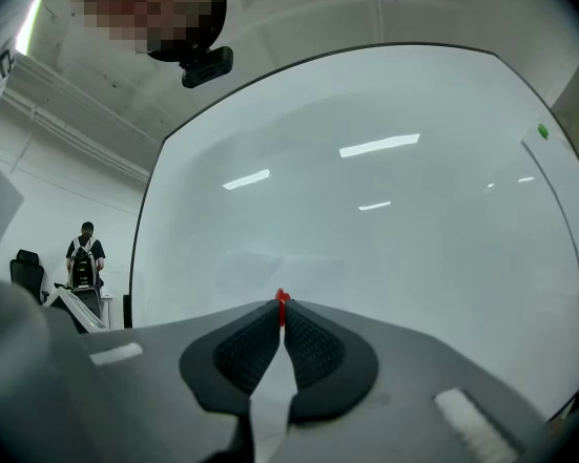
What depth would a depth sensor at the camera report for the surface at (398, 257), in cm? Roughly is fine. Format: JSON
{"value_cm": 15}
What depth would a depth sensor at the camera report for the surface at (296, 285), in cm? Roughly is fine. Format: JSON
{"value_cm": 18}
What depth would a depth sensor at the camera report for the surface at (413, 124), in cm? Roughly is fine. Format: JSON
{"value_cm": 16}
